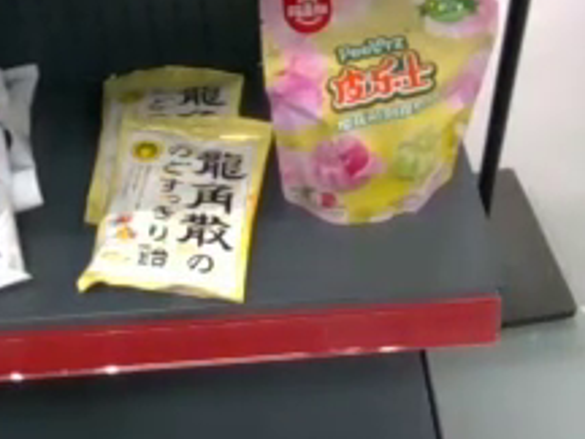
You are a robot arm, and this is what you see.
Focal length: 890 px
* **depth separation the point at (182, 218) to the point at (404, 413):** 383 mm
* **depth separation the snack bags at (177, 169) to the point at (580, 188):** 706 mm
* **depth separation the point at (79, 112) to the point at (242, 407):** 247 mm
* **more remote of the point at (266, 429) and the point at (201, 310):** the point at (266, 429)
* **line length the snack bags at (177, 169) to the point at (182, 218):** 55 mm
* **Distance (the point at (580, 188), the point at (79, 112)):** 908 mm
* **the point at (266, 429) ↔ the point at (201, 310) distance:** 446 mm
* **distance between the point at (404, 413) and the point at (242, 407):** 202 mm
